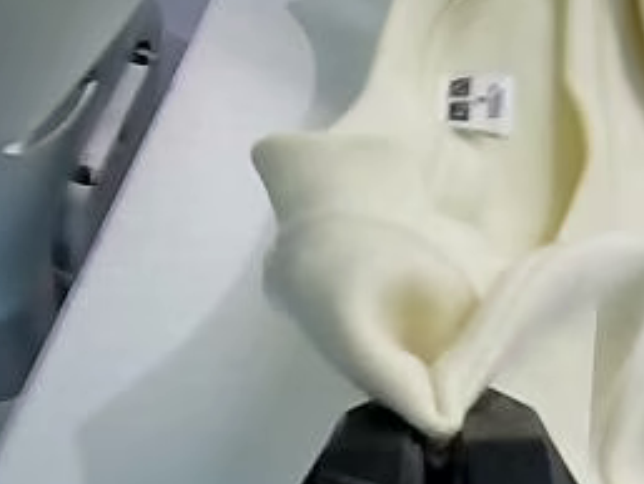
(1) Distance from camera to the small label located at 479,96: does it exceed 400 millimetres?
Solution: no
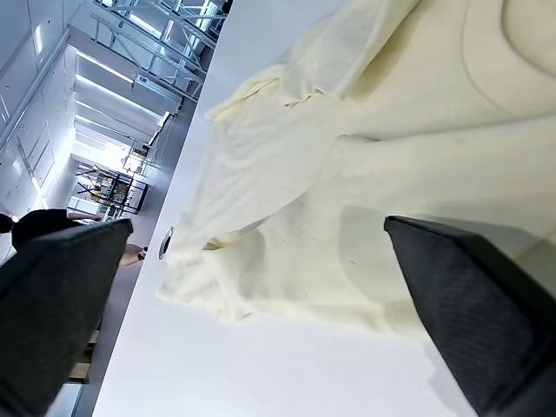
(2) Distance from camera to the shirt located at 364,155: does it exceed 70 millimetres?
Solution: yes
